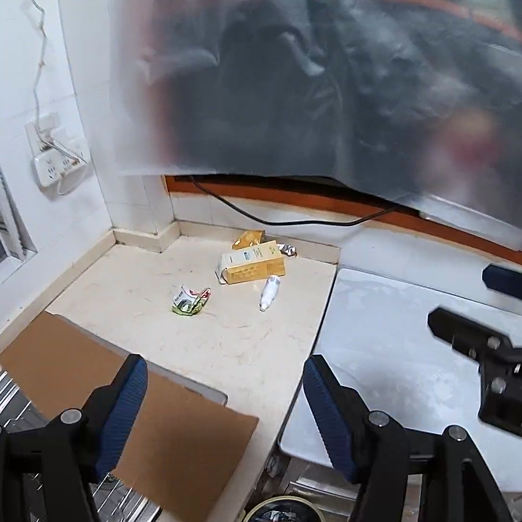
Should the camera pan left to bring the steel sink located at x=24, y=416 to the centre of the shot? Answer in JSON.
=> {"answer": "yes"}
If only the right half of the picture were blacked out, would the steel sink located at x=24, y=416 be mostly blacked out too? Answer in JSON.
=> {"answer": "no"}
